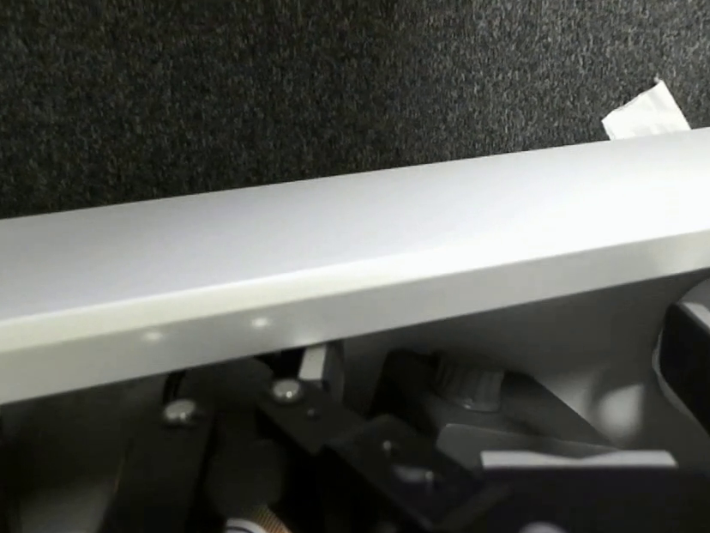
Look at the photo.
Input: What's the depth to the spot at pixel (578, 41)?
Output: 0.984 meters.
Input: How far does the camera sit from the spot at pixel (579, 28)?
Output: 0.979 meters.
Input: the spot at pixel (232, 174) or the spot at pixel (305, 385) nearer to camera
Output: The spot at pixel (305, 385).
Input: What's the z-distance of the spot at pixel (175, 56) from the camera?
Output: 0.853 meters.
